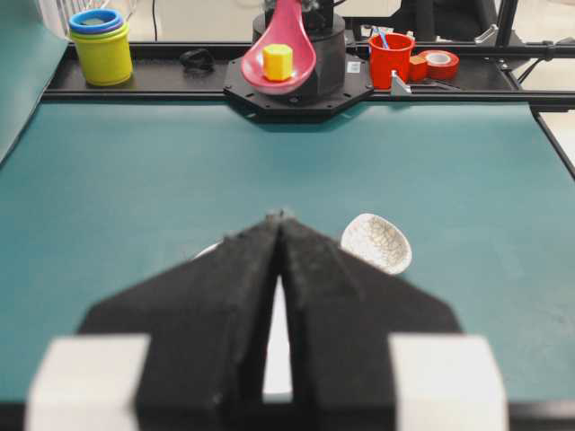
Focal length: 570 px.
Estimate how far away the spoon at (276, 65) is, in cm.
67.6
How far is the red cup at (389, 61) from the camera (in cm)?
76.0
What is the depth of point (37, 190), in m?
0.610
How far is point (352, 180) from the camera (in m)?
0.617
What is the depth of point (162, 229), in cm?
55.9
